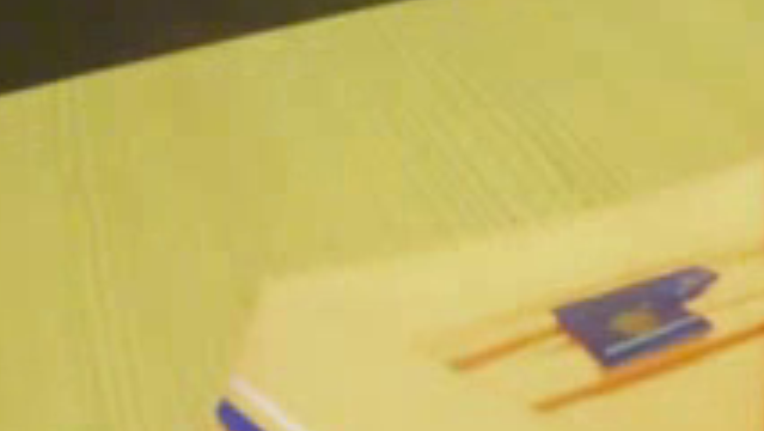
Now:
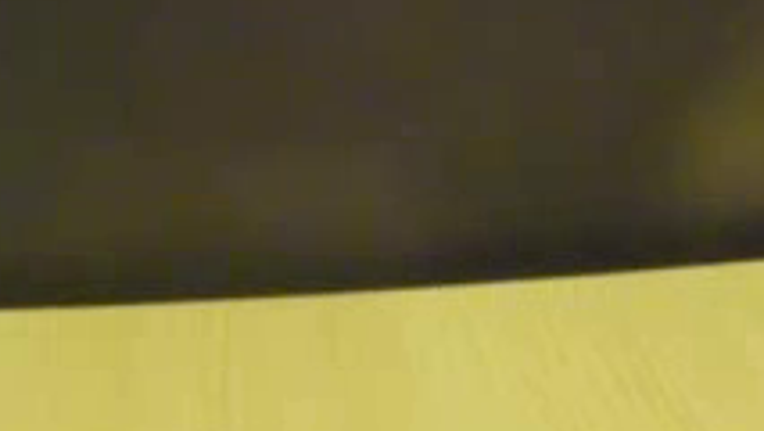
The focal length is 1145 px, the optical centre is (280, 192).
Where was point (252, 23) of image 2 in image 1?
out of view
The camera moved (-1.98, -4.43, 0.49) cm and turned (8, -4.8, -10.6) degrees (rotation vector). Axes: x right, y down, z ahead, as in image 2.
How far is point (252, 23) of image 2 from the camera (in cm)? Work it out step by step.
In image 1: out of view, so can't triangulate
Depth by eye ≈ 42.1 cm
